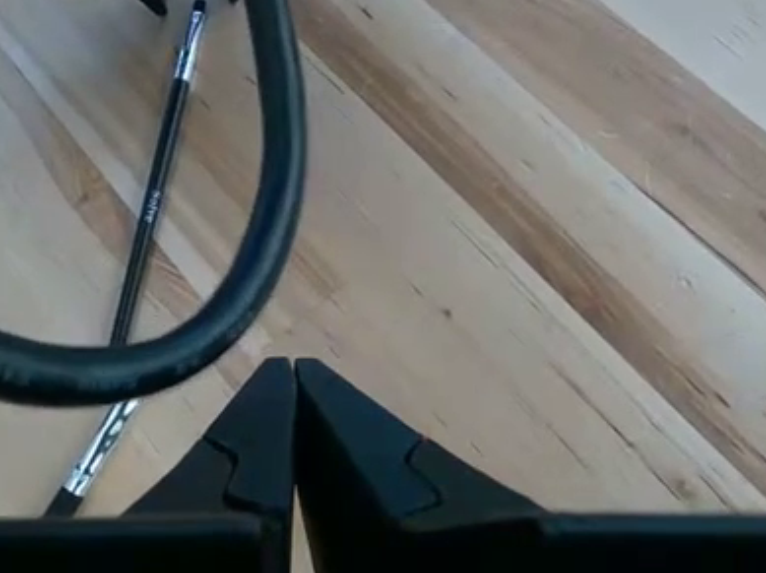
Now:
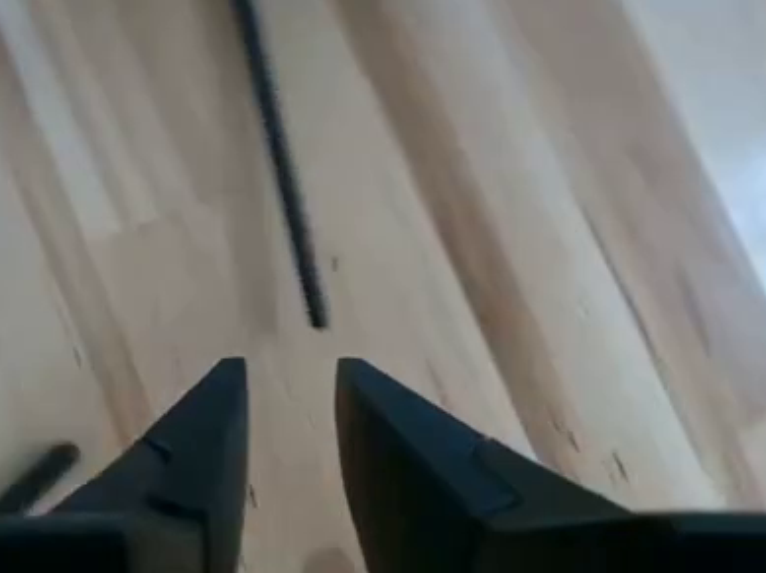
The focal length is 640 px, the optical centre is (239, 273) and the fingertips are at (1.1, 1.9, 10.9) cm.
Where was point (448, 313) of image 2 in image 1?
[560, 324]
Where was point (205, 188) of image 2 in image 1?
[323, 287]
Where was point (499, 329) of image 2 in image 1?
[615, 326]
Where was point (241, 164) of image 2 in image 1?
[344, 261]
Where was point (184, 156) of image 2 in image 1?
[299, 268]
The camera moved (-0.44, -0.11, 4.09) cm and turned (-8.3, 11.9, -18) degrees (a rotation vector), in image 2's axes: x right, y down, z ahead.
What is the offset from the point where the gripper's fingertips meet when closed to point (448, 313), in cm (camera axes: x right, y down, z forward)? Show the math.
In image 1: (560, 324)
Lens distortion: small
Without the rotation = (560, 324) rotated by (8.3, -11.9, 18) degrees = (392, 301)
Parallax in x = 392 − 448 = -56 px
Pixels from centre = 392 − 239 = 153 px
Depth = (focal length × move right − pixels from centre × move ahead) ÷ parallax = (640 × (-0.44) − 153 × 4.09) ÷ (-56) = (-281.6 − 625.77) ÷ (-56) = -907.37 ÷ (-56) = 16.2 cm
Right of the camera = (x − centre x) × depth ÷ focal length = (448 − 239) × 16.2 ÷ 640 = 5.3 cm
Down from the camera = (y − centre y) × depth ÷ focal length = (313 − 273) × 16.2 ÷ 640 = 1.0 cm
From the fingertips = (right, down, depth) − fingertips = (5.3, 1.0, 16.2) − (1.1, 1.9, 10.9) = (4.2, -0.9, 5.3) cm
Between the fingers? no
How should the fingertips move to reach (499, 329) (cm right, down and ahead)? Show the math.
In image 1: (615, 326)
Lens distortion: small
Without the rotation = (615, 326) rotated by (8.3, -11.9, 18) degrees = (435, 317)
Parallax in x = 435 − 499 = -64 px
Pixels from centre = 435 − 239 = 196 px
Depth = (focal length × move right − pixels from centre × move ahead) ÷ parallax = (640 × (-0.44) − 196 × 4.09) ÷ (-64) = (-281.6 − 801.64) ÷ (-64) = -1083.24 ÷ (-64) = 16.9 cm
Right of the camera = (x − centre x) × depth ÷ focal length = (499 − 239) × 16.9 ÷ 640 = 6.9 cm
Down from the camera = (y − centre y) × depth ÷ focal length = (329 − 273) × 16.9 ÷ 640 = 1.5 cm
From the fingertips = (right, down, depth) − fingertips = (6.9, 1.5, 16.9) − (1.1, 1.9, 10.9) = (5.8, -0.4, 6.0) cm
Between the fingers? no
